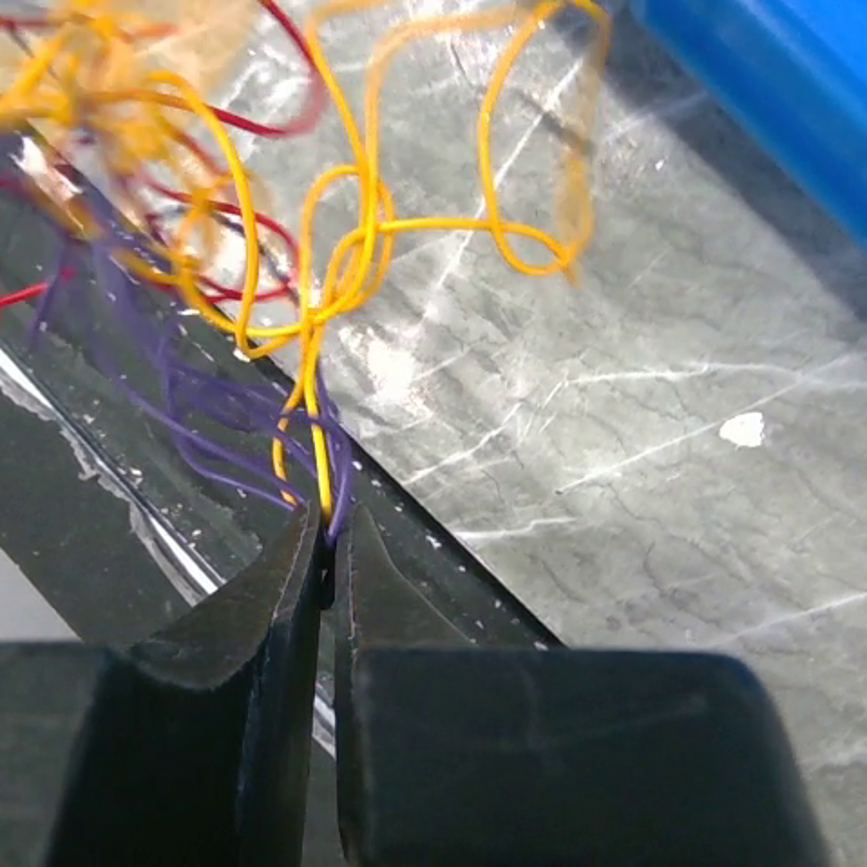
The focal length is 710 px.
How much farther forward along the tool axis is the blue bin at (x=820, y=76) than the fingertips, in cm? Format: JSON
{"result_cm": 4.2}
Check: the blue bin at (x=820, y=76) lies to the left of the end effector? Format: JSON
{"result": false}
